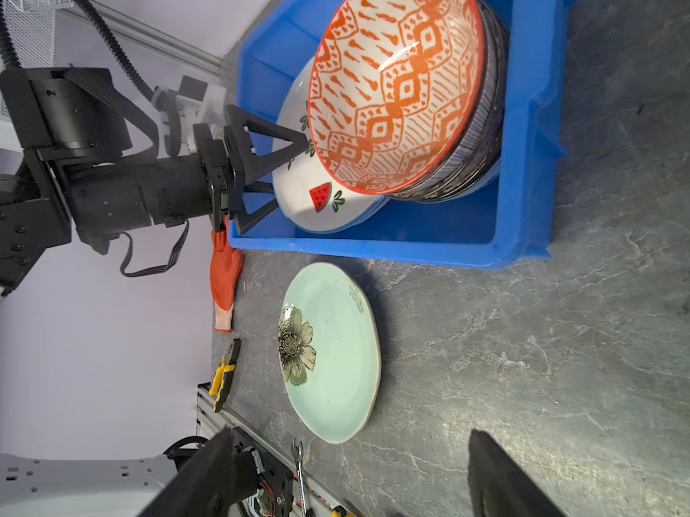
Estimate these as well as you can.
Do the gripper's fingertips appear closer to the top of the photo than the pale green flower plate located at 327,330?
No.
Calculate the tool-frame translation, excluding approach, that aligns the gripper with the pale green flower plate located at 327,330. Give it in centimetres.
Move the gripper 2.5 cm to the left and 16.7 cm down.
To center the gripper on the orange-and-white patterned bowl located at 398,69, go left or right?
My answer: right.
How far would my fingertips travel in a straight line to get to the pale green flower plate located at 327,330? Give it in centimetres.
About 31.9 cm.
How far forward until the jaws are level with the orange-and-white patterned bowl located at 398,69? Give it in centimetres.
19.3 cm from the fingertips.
